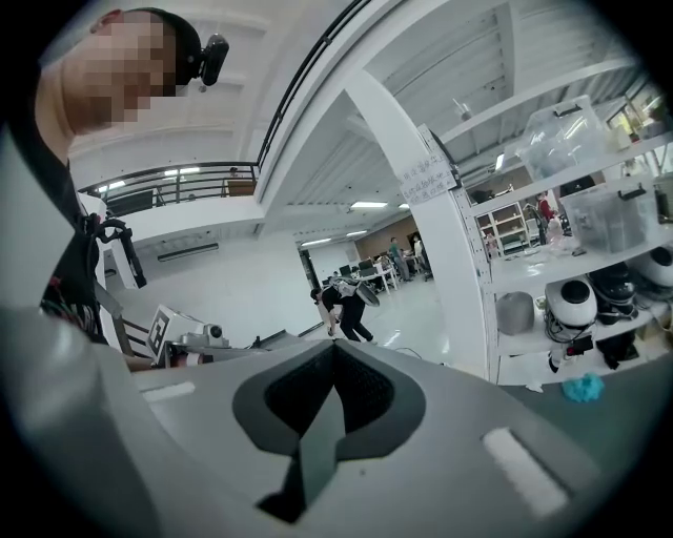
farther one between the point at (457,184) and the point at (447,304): The point at (447,304)
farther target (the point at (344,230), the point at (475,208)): The point at (344,230)
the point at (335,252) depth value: 17.9 feet
